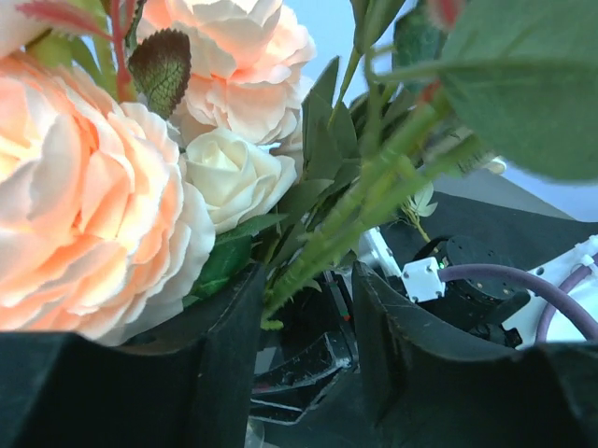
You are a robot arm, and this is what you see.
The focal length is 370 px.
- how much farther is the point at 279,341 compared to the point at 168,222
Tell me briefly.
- 218mm, approximately.
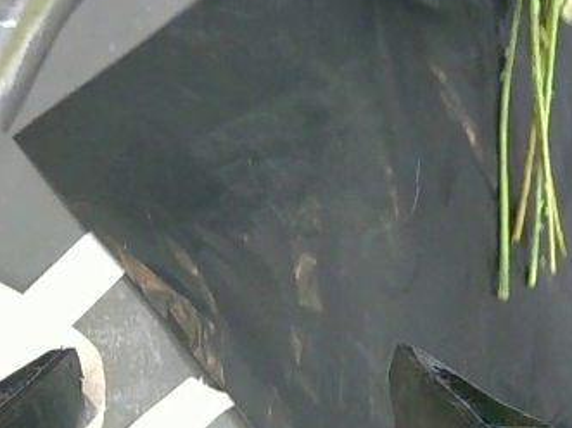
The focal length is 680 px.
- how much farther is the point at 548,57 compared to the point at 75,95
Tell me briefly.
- 220mm, approximately.
